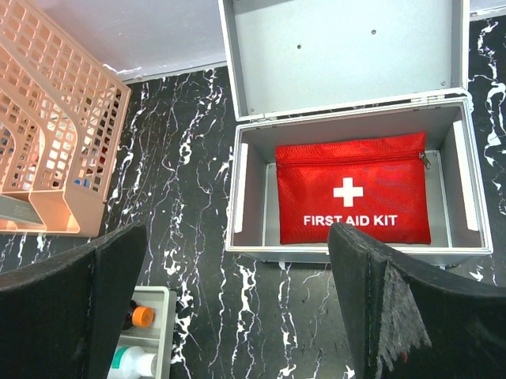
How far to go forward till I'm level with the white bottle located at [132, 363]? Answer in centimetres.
1.0 cm forward.
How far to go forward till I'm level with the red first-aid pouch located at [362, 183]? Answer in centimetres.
17.0 cm forward.
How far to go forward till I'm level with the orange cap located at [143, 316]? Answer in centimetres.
6.9 cm forward.
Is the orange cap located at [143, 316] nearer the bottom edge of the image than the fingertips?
Yes.
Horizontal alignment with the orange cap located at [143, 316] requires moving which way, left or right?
Going by the photo, left.
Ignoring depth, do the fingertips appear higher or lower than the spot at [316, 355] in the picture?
The fingertips are higher in the picture.
